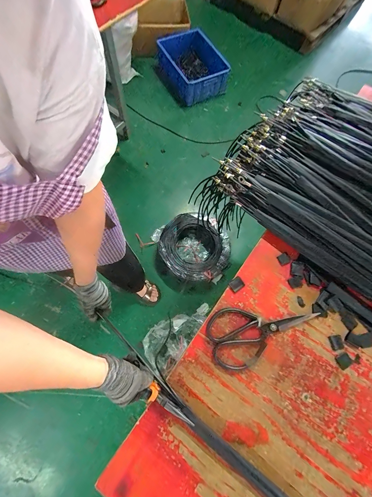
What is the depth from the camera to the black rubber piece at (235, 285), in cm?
48.1
